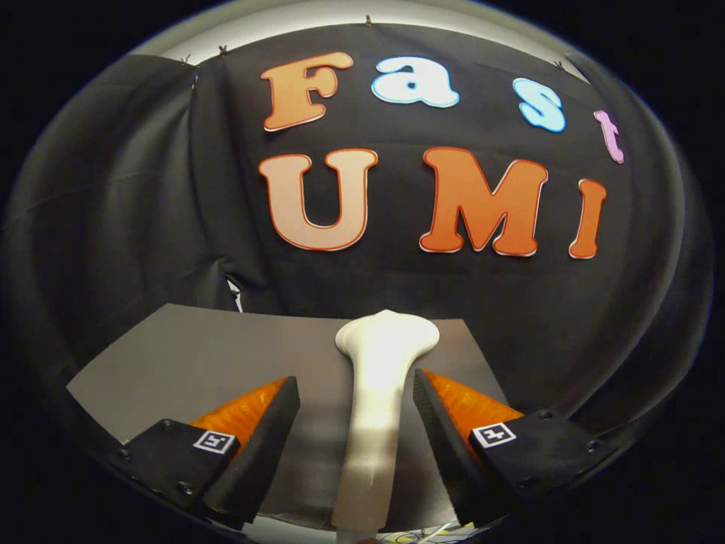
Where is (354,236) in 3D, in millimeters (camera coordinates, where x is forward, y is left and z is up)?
(696, 22, 115)

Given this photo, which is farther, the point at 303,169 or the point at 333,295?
the point at 333,295

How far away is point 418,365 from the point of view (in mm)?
249

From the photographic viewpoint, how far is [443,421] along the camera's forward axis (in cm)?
8.8

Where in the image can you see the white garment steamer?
[380,400]

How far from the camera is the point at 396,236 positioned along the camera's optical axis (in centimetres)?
67.2

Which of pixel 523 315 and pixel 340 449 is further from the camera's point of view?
pixel 523 315

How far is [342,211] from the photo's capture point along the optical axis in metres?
0.67

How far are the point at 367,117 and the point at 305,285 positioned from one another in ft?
2.08

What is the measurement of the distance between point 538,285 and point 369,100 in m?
0.79

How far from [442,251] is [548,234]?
34.5 cm

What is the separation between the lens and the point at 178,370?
0.21 m

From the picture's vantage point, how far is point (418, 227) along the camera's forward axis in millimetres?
649

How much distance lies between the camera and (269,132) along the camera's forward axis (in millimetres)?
604

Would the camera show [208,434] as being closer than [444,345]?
Yes

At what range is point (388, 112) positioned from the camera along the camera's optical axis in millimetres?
540

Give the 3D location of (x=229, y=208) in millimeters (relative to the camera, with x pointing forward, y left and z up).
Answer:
(738, 451, 253)

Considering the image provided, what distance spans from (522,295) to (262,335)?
706mm
